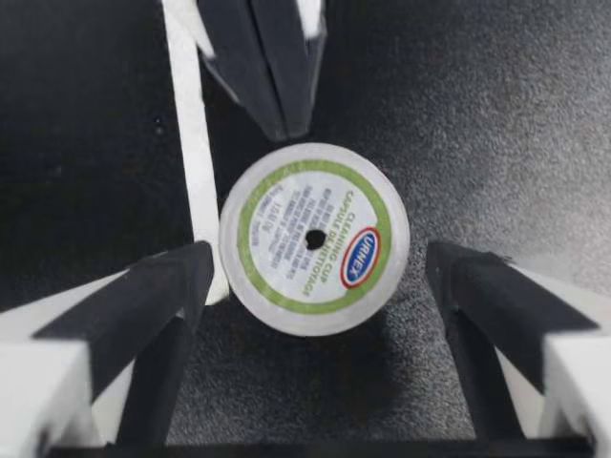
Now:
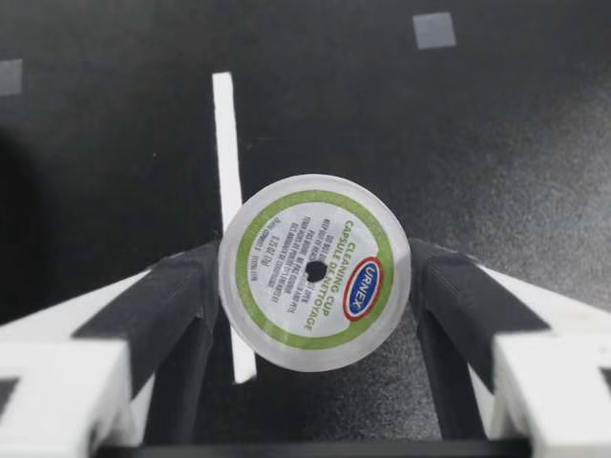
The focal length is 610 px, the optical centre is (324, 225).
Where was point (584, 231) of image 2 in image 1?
out of view
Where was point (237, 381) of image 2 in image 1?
[205, 303]
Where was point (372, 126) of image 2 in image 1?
out of view
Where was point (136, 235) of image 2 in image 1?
[57, 113]
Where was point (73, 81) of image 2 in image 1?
out of view
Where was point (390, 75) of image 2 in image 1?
out of view
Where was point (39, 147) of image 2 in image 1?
out of view
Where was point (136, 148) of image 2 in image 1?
out of view
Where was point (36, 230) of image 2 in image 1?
out of view
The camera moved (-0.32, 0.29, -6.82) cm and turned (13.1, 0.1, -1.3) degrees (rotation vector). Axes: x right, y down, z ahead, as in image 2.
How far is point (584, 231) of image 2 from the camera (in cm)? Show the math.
In image 1: out of view, so can't triangulate
Depth by eye ≈ 26.5 cm
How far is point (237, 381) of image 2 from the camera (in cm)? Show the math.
In image 1: (205, 303)
Lens distortion: small
Without the rotation = (205, 303) rotated by (-13.1, -0.1, 1.3) degrees = (194, 449)
Shift in y = 449 − 381 = 68 px
Pixels from centre = 449 − 225 = 224 px
Depth = (focal length × move down − pixels from centre × move ahead) / shift = (610 × 0.29 − 224 × (-6.82)) / 68 = (176.9 − (-1527.68)) / 68 = 1704.58 / 68 = 25.1 cm
